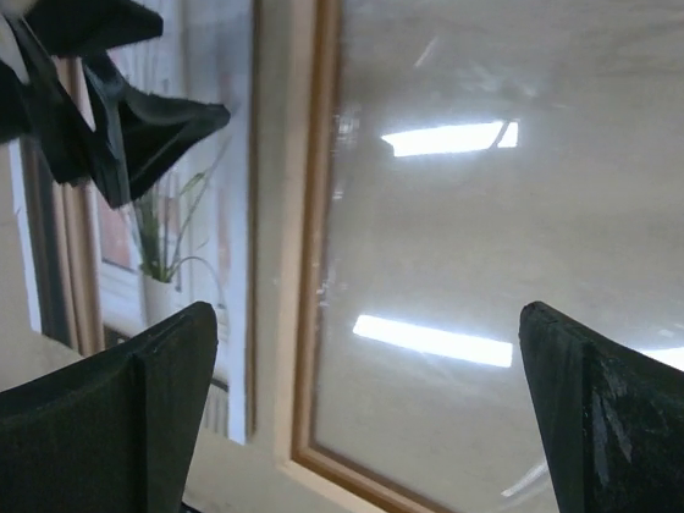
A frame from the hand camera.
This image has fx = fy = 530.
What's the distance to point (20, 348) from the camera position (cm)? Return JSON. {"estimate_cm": 59.6}
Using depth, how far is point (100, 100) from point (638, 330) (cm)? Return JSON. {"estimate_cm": 24.9}
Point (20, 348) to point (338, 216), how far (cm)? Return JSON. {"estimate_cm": 46.8}
